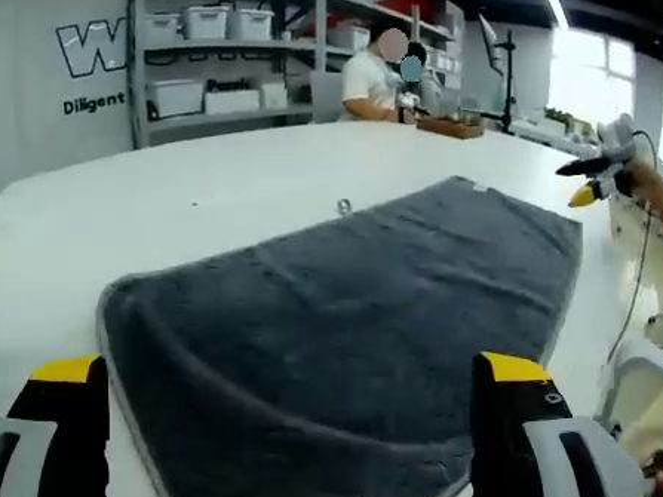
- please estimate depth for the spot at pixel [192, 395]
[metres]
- Around 0.182 metres.
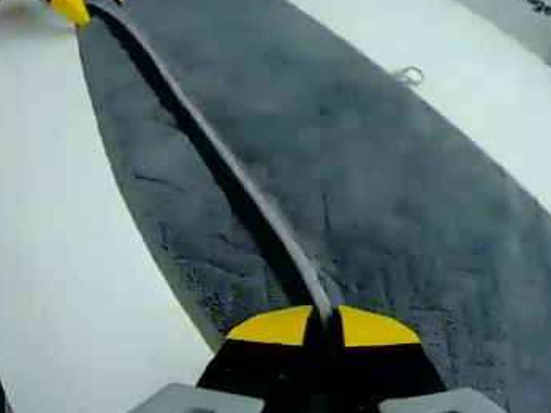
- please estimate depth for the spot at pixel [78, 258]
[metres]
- Around 0.139 metres.
